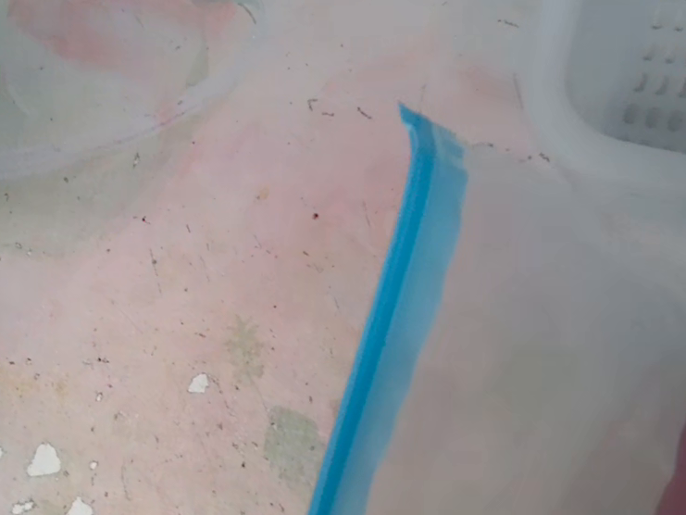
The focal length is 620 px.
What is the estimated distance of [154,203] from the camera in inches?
14.47

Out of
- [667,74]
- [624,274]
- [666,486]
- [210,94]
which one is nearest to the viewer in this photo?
[666,486]

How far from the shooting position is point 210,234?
14.01 inches

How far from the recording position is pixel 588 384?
11.99 inches

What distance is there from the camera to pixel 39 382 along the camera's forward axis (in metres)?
0.340

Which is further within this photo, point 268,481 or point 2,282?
point 2,282

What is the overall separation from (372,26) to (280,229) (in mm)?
121

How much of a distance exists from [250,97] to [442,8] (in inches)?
4.48

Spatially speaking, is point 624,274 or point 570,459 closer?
point 570,459

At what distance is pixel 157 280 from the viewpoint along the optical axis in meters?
0.351

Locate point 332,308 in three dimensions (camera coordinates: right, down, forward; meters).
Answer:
(-0.006, 0.027, 0.332)

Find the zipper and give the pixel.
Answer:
(366, 395)

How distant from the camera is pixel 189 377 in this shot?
1.081 ft

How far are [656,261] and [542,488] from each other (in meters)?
0.113

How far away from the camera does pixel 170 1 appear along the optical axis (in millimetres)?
412

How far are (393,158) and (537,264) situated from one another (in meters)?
0.091

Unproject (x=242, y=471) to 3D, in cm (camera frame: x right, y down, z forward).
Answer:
(-5.2, 10.4, 30.9)

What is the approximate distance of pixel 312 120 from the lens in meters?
0.371
